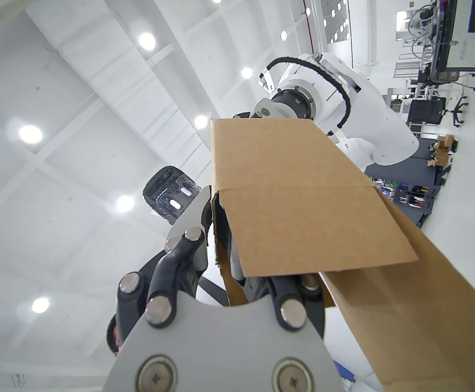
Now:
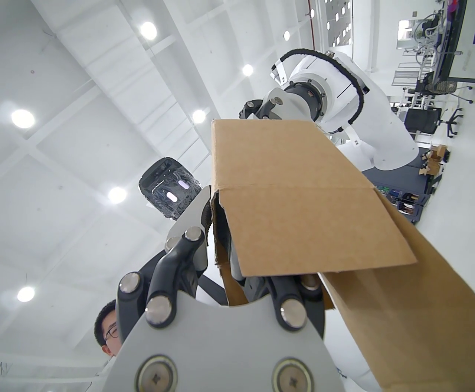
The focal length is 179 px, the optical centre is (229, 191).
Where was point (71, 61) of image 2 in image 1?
[74, 76]
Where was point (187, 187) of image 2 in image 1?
[189, 194]
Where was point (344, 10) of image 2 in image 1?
[339, 6]
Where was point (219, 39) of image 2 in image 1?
[216, 45]
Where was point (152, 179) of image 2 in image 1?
[156, 187]
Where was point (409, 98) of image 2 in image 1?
[412, 89]
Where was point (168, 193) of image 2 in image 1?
[171, 201]
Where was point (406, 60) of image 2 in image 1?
[406, 51]
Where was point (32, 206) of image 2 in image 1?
[43, 219]
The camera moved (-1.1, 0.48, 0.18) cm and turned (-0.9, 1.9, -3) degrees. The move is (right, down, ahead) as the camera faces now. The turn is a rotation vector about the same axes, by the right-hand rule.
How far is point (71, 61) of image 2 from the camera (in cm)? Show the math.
Match in image 1: (74, 76)
Lens distortion: too large to triangulate
Depth ≈ 298.3 cm
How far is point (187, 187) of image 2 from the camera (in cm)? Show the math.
Match in image 1: (189, 194)
Lens distortion: small
Without the rotation = (189, 194) rotated by (0.9, -1.9, 3) degrees = (183, 189)
Shift in x = 183 − 187 = -4 px, too small to triangulate
Depth ≈ 52.7 cm
